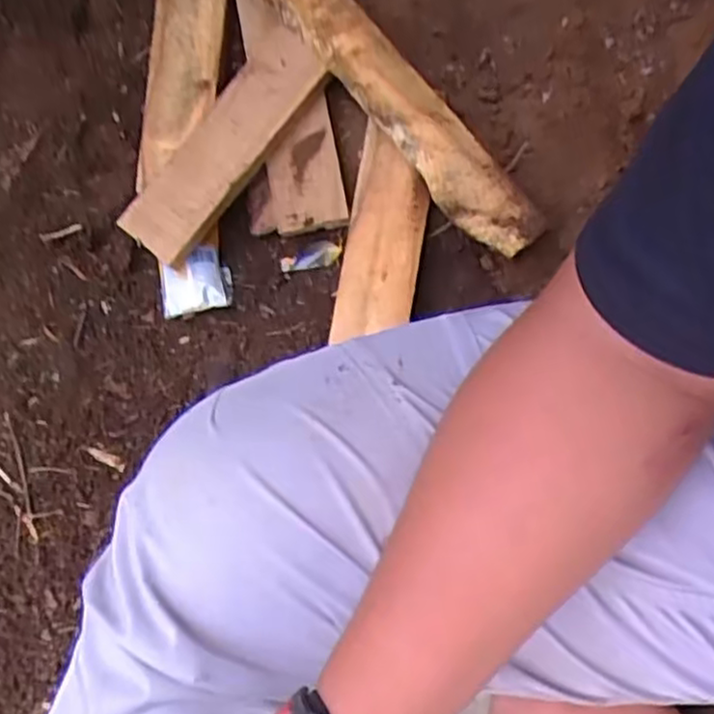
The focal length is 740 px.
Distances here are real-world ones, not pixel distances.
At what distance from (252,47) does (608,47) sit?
0.307 meters

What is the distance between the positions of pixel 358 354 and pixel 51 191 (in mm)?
403

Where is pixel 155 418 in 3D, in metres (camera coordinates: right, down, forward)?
(-0.169, 0.052, 0.619)

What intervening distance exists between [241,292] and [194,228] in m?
0.069

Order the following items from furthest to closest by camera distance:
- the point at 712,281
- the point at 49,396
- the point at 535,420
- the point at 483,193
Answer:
the point at 49,396, the point at 483,193, the point at 535,420, the point at 712,281

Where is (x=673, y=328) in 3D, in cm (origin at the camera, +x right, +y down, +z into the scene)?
(13.6, -1.2, 31.7)

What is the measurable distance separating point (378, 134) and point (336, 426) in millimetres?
309

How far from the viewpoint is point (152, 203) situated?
0.628 meters

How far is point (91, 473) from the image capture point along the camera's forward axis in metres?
0.604

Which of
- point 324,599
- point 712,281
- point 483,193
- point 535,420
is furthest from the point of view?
point 483,193

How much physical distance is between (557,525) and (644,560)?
0.086 metres

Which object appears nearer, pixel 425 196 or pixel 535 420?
pixel 535 420

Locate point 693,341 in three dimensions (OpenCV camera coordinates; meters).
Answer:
(0.143, -0.007, 0.316)

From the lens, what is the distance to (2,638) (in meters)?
0.576

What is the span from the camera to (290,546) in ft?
1.240

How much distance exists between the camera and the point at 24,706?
0.566m

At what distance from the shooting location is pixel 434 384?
1.322 feet

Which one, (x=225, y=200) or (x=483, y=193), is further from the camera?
(x=225, y=200)

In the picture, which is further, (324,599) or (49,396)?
(49,396)

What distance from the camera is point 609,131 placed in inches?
23.93

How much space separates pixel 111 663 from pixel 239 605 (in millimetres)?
86

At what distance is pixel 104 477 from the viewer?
1.985 feet

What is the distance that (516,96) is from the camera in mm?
632
